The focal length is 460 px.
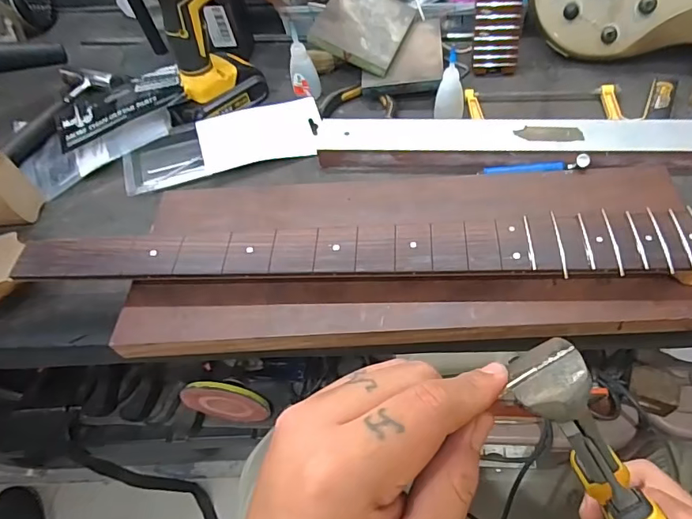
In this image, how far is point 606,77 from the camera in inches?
21.45

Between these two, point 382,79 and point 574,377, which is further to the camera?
point 382,79

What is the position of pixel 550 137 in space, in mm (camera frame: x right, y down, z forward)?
(218, -129, 465)

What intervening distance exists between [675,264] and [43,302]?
552mm

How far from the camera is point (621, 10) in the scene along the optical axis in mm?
521

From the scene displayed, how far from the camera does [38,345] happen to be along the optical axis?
0.431 metres

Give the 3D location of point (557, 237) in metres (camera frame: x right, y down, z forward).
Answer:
(0.177, -0.018, 0.360)

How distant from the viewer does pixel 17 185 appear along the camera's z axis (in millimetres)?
504

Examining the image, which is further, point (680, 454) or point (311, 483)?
point (680, 454)

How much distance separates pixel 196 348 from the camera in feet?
1.285

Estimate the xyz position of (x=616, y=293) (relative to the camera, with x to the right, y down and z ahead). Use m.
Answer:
(0.225, 0.028, 0.349)

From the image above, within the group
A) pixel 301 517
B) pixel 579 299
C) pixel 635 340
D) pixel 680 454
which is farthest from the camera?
pixel 680 454

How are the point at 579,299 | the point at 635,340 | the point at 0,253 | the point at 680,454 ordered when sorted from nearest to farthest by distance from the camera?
the point at 579,299, the point at 635,340, the point at 0,253, the point at 680,454

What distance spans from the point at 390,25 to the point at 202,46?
21.8 cm

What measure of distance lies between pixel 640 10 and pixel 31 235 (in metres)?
0.711

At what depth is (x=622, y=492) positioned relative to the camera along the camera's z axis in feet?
0.609

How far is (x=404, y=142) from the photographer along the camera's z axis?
49.6 centimetres

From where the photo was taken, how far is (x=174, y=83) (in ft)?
1.871

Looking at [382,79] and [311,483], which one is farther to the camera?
[382,79]

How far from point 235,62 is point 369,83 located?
0.530ft

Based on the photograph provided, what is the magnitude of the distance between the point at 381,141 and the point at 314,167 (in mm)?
81

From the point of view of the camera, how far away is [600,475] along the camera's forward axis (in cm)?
18.6

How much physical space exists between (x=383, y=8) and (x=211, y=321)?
0.438 metres
